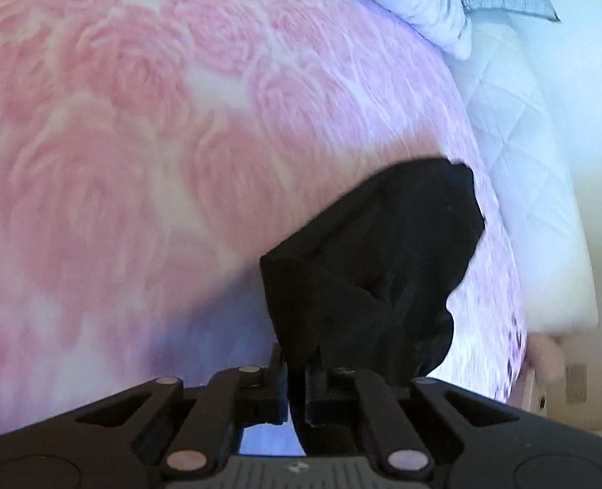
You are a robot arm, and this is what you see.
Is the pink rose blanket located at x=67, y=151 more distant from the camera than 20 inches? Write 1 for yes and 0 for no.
0
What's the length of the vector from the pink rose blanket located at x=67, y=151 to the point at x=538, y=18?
1427 millimeters
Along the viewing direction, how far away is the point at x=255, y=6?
388 millimeters
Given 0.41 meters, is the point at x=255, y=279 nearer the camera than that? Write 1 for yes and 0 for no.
1
